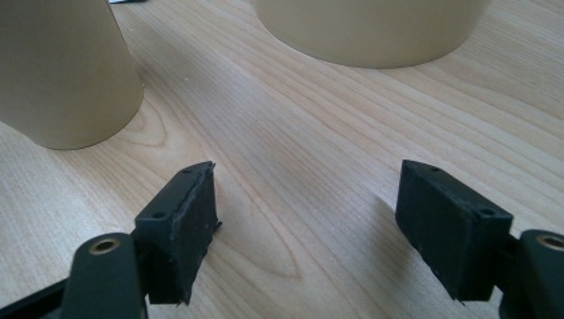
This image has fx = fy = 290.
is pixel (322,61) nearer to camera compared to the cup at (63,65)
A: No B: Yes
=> A
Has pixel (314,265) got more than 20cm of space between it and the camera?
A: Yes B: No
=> B
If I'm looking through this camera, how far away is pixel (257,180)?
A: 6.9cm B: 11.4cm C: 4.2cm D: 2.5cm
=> B
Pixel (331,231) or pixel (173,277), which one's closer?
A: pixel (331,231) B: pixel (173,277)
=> B
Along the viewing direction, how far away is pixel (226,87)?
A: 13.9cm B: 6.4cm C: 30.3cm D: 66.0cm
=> A
